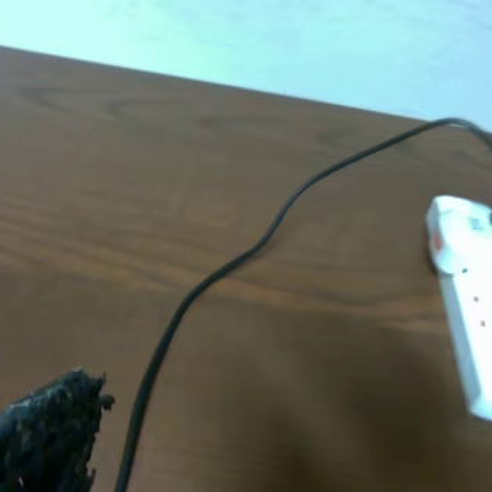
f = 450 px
[request] How far apart are the jaw tips and the white adapter located at column 481, row 252?
[reply] 10.4 in
